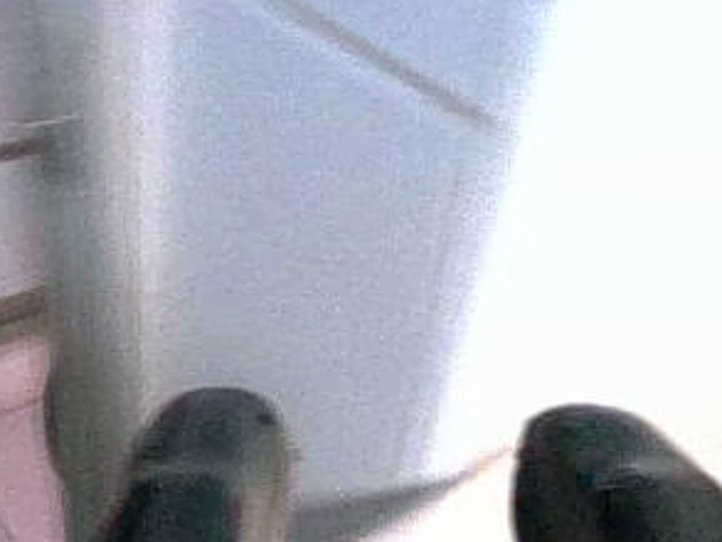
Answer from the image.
> Depth of the spot at [144, 518] from the viewer?
[a] 7 centimeters
[b] 15 centimeters
[c] 33 centimeters
[a] 7 centimeters
> Straight-line distance, the spot at [144, 518] to the spot at [676, 493]?
[a] 7 centimeters
[b] 4 centimeters
[b] 4 centimeters
> Of the spot at [550, 72] and the spot at [469, 319], is the latter farther from the camera?
[a] No
[b] Yes
[b] Yes
> I need the depth offset of the spot at [324, 33] relative to the spot at [676, 493], please.
[a] 9 centimeters
[b] 14 centimeters
[b] 14 centimeters
> How far do you reckon the spot at [550, 72] is from the spot at [469, 319]?
[a] 3 centimeters
[b] 6 centimeters
[c] 2 centimeters
[b] 6 centimeters
